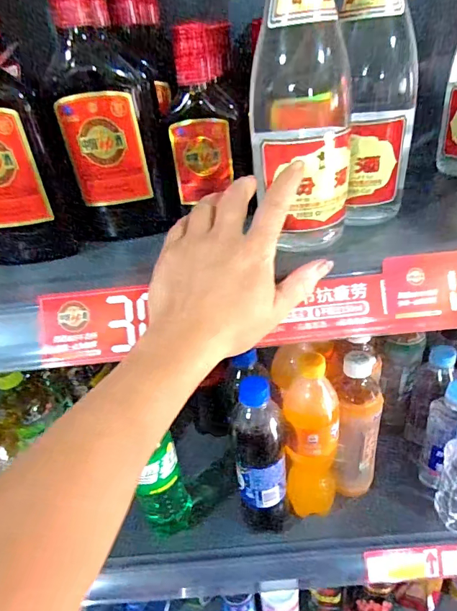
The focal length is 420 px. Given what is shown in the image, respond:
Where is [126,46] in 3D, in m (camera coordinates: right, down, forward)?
(-0.087, -0.219, 0.383)

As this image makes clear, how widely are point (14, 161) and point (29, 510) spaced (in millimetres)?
265

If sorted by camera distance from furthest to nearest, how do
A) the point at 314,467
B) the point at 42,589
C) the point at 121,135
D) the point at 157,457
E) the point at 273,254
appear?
the point at 314,467 → the point at 157,457 → the point at 121,135 → the point at 273,254 → the point at 42,589

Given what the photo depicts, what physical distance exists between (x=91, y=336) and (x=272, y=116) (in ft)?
0.661

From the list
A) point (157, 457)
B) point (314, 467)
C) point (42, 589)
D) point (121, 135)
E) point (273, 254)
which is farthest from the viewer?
point (314, 467)

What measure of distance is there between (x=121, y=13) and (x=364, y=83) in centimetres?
22.0

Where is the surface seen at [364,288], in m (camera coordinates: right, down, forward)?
(0.096, -0.011, 0.297)

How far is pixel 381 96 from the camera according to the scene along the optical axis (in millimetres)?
343

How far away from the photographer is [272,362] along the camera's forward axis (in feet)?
1.709

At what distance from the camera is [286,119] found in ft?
1.018

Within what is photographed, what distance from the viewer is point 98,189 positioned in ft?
1.259

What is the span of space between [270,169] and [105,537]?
0.267 meters

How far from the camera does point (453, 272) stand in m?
0.293

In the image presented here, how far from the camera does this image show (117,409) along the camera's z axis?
0.237m

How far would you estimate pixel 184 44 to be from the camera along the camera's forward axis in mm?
355

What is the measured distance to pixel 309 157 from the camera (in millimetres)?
302

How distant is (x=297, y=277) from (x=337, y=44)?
0.159 m

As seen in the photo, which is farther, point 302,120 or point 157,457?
point 157,457

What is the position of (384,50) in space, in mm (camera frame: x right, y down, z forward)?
(117, -189, 329)

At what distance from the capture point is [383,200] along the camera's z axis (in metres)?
0.374

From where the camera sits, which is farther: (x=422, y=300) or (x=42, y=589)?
(x=422, y=300)

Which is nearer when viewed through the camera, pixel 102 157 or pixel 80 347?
pixel 80 347

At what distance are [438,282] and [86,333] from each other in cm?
25.1
